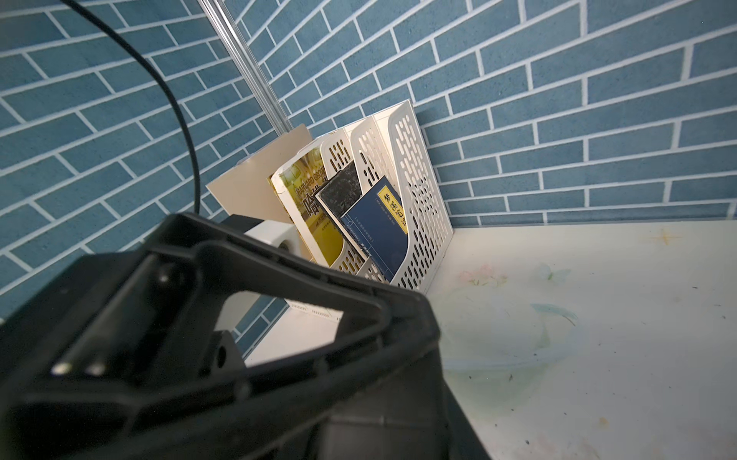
Query: What distance is the point at (148, 204) from the camera at?
A. 2.263m
B. 0.495m
C. 4.838m
D. 1.058m
Result: B. 0.495m
Query: How far do you reckon the point at (148, 204) is from the point at (609, 71)?
A. 3.511m
B. 1.645m
C. 0.770m
Result: C. 0.770m
Query: If I'm looking through this camera, how far away is the point at (306, 22)?
A. 0.979m
B. 1.890m
C. 0.506m
Result: C. 0.506m
Query: closer to camera: the point at (543, 78) or the point at (278, 117)?
A. the point at (543, 78)
B. the point at (278, 117)
Result: A. the point at (543, 78)
Query: Range to the point at (624, 170)?
A. 0.175m
B. 0.397m
C. 0.264m
D. 0.116m
Result: B. 0.397m
Query: closer to camera: the point at (506, 114) or the point at (609, 71)?
A. the point at (609, 71)
B. the point at (506, 114)
Result: A. the point at (609, 71)
